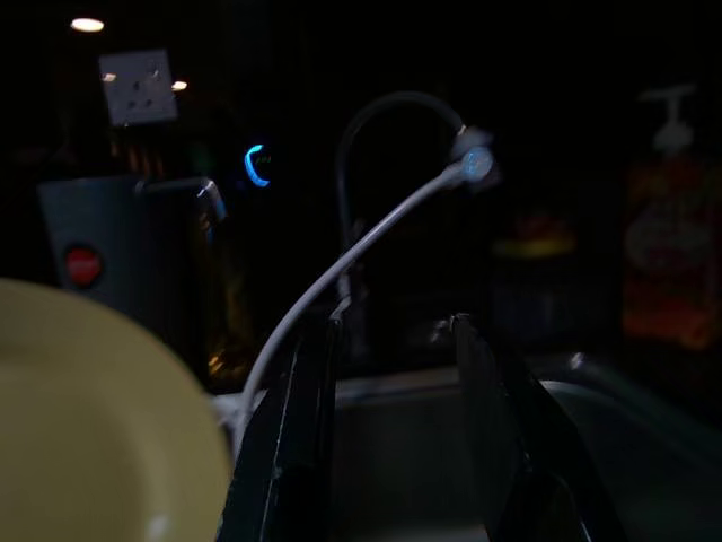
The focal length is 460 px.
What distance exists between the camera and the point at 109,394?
20.5cm

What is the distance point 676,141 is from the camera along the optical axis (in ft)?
1.59

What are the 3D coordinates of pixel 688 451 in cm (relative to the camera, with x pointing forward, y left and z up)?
(37.0, -26.6, -15.4)

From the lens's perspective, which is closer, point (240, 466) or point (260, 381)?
point (240, 466)

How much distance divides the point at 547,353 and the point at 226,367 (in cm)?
38.6

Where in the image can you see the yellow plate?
[100,429]

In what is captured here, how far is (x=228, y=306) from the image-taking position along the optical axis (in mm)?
541

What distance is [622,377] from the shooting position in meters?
0.47

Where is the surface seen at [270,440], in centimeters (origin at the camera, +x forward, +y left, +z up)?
(6.6, 1.3, -2.6)

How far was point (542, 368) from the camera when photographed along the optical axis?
0.53m

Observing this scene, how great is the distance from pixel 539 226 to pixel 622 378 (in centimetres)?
18.8

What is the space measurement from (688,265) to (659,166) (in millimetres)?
109

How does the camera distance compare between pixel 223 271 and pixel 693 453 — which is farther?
pixel 223 271

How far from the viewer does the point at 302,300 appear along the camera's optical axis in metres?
0.44

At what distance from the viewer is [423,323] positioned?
60.1 cm

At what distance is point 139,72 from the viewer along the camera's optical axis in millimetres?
537

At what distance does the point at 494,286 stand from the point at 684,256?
20.4cm

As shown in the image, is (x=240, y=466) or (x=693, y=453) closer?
(x=240, y=466)
